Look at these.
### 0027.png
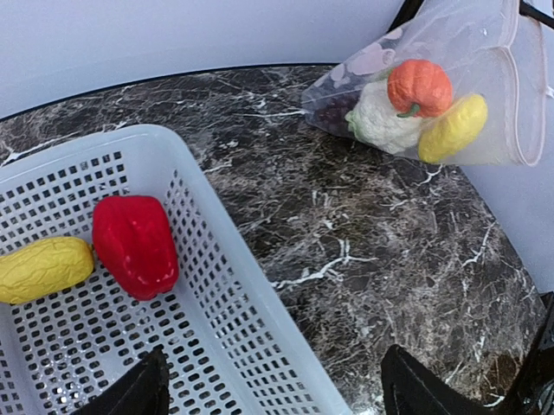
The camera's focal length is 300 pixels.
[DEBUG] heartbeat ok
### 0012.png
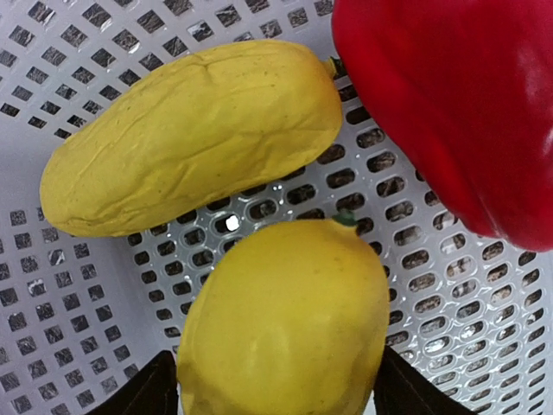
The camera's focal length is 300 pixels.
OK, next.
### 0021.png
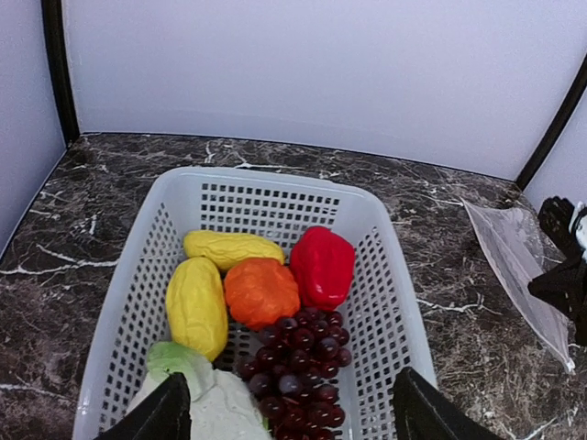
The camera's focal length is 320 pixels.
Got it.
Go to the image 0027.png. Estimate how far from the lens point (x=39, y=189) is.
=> 7.9 inches
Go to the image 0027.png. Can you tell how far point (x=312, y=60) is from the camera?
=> 23.5 inches
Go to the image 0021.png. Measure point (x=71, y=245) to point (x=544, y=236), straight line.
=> 37.1 inches
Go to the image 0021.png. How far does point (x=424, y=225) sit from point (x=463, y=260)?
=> 3.7 inches
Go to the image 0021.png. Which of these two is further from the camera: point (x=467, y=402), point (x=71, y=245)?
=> point (x=71, y=245)
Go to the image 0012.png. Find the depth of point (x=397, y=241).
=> 4.0 inches
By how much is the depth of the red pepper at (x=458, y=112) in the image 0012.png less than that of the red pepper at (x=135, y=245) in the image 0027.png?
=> 6.7 inches
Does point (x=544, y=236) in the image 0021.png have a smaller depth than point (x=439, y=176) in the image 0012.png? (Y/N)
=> N
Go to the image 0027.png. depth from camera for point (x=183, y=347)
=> 9.5 inches
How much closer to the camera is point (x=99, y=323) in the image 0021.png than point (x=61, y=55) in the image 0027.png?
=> 4.6 inches
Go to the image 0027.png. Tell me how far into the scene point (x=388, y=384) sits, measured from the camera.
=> 3.3 inches
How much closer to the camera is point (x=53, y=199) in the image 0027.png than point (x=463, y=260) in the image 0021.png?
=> 10.1 inches
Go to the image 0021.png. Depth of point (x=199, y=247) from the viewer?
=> 13.6 inches
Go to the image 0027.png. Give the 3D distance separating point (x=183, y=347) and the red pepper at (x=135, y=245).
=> 4.1 inches
